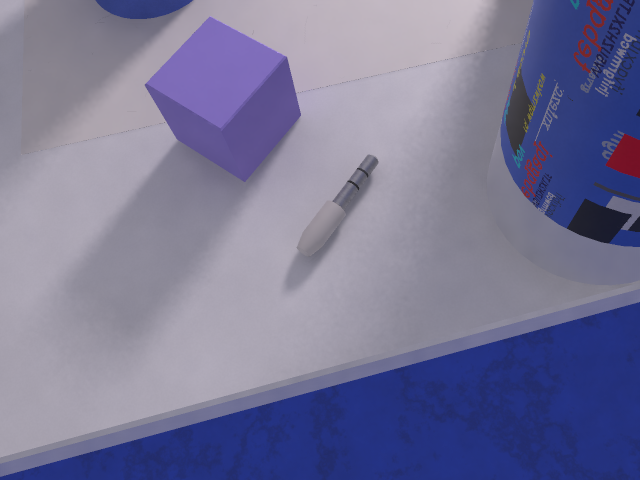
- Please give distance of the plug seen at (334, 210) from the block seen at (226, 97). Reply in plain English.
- Straight-line distance, the plug seen at (334, 210) to the block seen at (226, 97): 6.5 centimetres.
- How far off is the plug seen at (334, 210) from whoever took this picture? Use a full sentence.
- The scene depth at the plug seen at (334, 210) is 26.3 centimetres.
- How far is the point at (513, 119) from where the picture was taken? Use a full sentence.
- The camera sees the point at (513, 119) at a depth of 21.1 centimetres.
